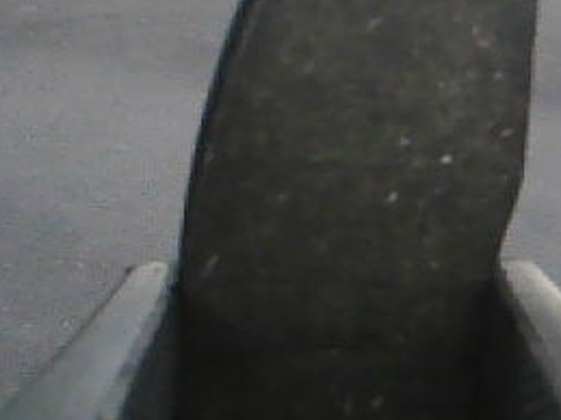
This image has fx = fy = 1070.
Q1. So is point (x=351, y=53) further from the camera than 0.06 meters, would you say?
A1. Yes.

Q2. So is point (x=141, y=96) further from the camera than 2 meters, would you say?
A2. No.

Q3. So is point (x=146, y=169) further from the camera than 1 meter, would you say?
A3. No.

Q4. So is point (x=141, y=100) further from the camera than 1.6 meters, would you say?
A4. No.

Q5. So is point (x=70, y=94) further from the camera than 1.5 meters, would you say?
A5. No.

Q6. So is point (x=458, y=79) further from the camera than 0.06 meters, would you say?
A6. Yes.

